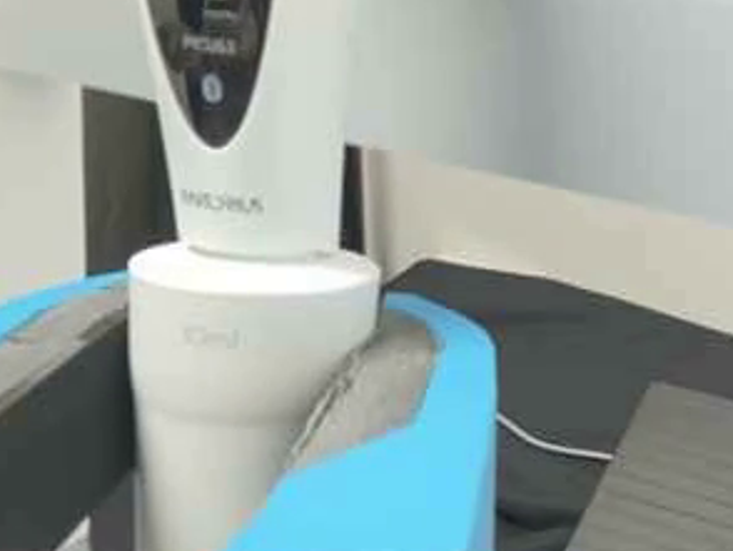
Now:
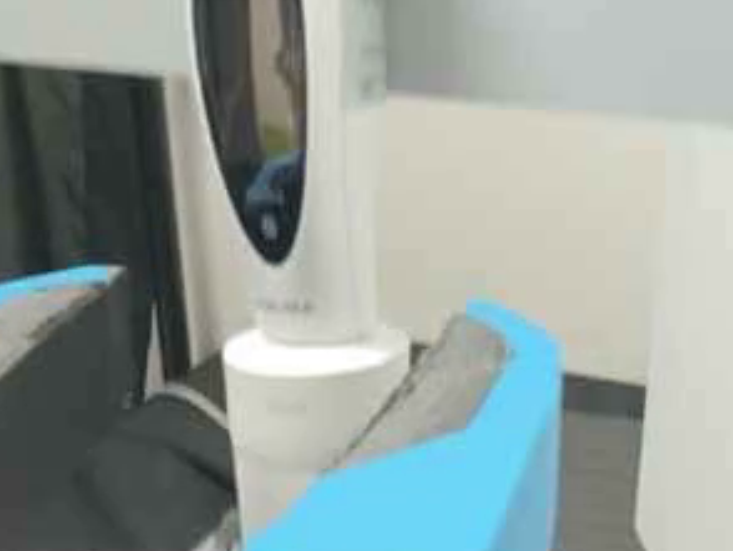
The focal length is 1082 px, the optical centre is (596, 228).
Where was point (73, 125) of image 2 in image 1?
hidden
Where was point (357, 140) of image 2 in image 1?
moved
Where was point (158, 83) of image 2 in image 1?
hidden
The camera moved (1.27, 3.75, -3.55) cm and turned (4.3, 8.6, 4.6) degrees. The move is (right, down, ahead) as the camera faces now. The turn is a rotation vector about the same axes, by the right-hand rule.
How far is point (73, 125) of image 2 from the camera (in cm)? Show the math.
Same point in image 1: hidden, so can't triangulate
Depth ≈ 121.9 cm
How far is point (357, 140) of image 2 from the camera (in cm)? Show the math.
Same point in image 1: it moved, so can't triangulate
Depth ≈ 22.3 cm
